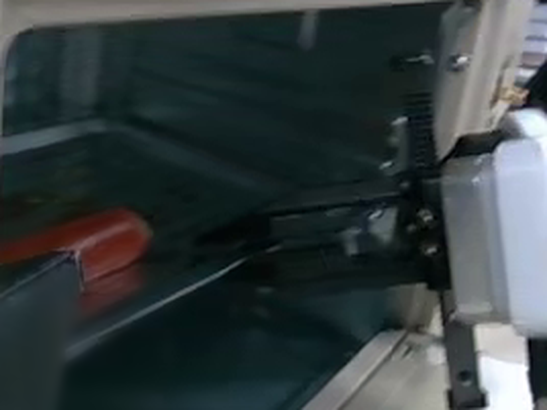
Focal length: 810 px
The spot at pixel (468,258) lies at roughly 23 cm from the camera.
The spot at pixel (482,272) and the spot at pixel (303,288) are 7 cm apart.
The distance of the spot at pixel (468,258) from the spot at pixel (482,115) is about 16 cm.
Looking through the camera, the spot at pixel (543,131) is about 23 cm away.
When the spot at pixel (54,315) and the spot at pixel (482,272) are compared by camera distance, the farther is the spot at pixel (482,272).
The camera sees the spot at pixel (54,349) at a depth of 9 cm.
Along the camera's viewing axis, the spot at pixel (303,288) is 27 cm out.
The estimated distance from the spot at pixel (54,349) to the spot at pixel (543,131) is 17 cm.
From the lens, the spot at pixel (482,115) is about 37 cm away.
